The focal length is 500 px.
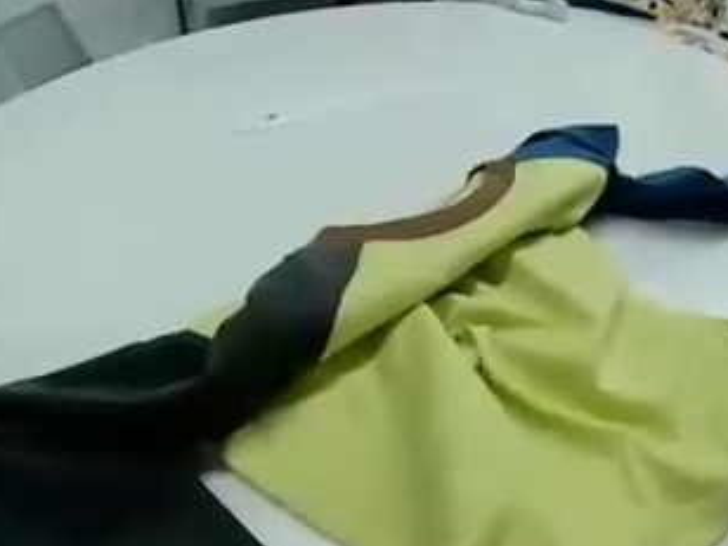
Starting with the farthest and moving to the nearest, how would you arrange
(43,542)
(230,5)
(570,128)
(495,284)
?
(230,5) > (570,128) > (495,284) > (43,542)

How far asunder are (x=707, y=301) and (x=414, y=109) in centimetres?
32.1

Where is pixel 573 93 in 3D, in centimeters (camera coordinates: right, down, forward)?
(24.1, -22.7, 54.4)

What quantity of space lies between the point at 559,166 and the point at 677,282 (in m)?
0.10

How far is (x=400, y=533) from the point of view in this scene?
0.15m

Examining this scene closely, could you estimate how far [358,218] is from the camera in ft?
1.05

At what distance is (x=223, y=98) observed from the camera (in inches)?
21.05

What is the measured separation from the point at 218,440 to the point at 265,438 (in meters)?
0.02

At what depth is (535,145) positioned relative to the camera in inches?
12.23

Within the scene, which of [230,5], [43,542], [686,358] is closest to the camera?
[43,542]

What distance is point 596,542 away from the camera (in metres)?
0.12

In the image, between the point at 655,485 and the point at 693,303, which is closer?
the point at 655,485

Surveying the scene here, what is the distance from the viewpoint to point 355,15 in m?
0.92

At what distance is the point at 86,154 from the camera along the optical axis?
456mm

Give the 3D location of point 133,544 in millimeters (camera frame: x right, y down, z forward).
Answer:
(-94, 98, 159)

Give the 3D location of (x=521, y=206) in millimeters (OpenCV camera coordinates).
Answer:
(84, -38, 263)

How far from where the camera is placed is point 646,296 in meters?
0.26

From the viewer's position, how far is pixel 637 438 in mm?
169

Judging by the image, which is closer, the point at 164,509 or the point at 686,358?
the point at 164,509

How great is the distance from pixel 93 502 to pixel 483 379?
172mm

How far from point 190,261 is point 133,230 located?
0.07 metres

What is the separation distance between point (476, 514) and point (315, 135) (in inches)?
14.21

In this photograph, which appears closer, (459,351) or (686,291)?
(459,351)
